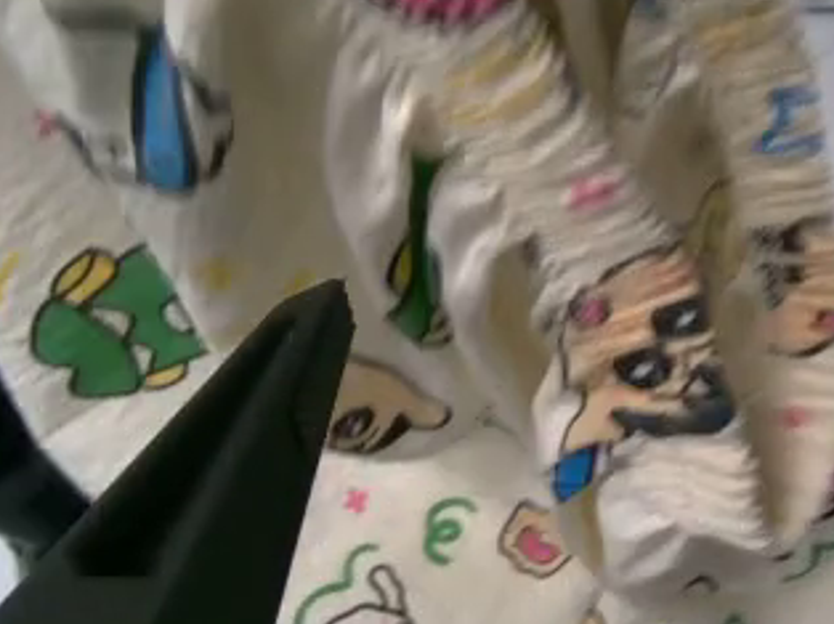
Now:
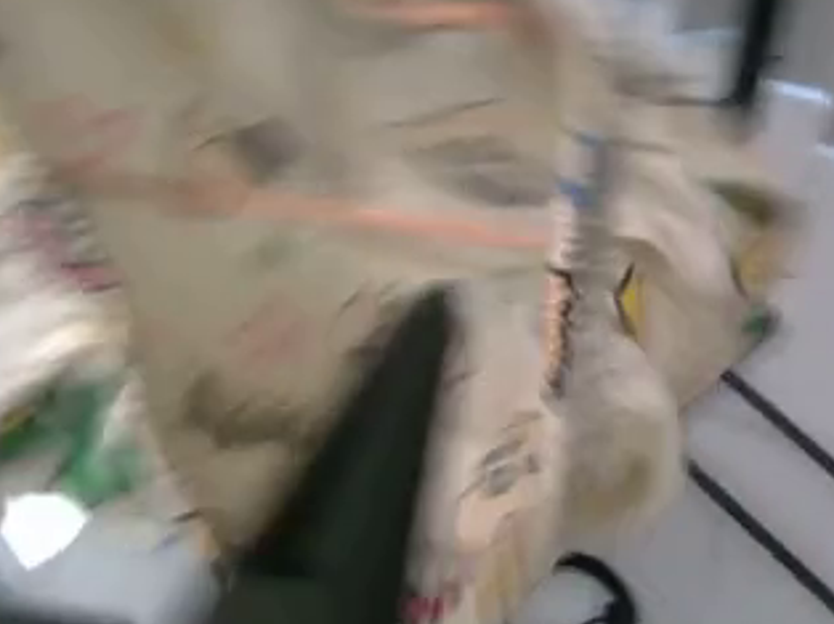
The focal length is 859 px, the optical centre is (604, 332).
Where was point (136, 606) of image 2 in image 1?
out of view
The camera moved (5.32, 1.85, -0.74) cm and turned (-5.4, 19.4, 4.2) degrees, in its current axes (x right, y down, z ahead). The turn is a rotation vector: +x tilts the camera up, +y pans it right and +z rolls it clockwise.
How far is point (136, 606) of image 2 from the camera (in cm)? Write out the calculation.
Match in image 1: out of view, so can't triangulate
Estimated depth ~ 94.2 cm
